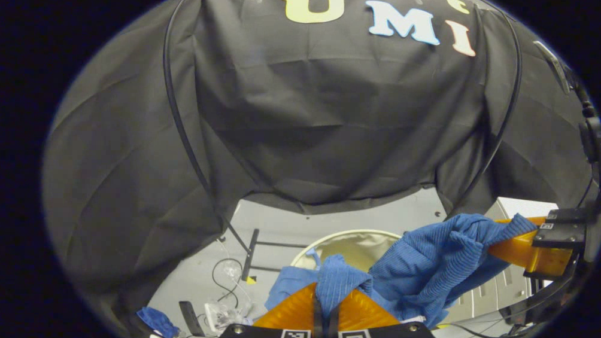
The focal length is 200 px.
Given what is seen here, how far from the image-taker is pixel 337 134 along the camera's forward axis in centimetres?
88.7

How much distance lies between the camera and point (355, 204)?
1133 millimetres

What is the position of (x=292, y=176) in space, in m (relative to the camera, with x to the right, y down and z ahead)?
(-0.046, 0.046, 1.084)

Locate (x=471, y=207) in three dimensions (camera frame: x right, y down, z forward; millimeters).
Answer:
(1131, 261, 873)

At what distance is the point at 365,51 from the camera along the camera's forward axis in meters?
0.625

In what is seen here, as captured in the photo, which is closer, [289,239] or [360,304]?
[360,304]

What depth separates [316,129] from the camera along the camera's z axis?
884mm

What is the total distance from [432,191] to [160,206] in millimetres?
1717

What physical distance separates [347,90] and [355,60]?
16.1cm

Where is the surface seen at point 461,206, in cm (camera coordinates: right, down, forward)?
(108.9, 26.2, 94.3)

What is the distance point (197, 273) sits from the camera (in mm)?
855

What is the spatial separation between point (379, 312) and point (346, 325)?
0.076 ft

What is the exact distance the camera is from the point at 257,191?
1.241 metres

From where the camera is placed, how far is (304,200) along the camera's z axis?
115.4cm

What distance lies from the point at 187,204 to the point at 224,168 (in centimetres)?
32.4

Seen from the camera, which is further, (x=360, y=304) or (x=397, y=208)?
(x=397, y=208)

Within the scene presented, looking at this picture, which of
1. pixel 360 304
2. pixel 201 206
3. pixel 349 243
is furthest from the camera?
pixel 201 206

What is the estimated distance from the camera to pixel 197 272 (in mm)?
857

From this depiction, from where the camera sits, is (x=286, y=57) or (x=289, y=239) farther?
(x=289, y=239)

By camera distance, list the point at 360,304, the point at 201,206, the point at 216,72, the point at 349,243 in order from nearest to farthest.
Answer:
the point at 360,304 → the point at 349,243 → the point at 216,72 → the point at 201,206

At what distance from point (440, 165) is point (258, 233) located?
4.093 feet

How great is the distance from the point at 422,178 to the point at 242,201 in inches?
47.28

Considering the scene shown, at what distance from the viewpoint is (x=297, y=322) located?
0.073 meters
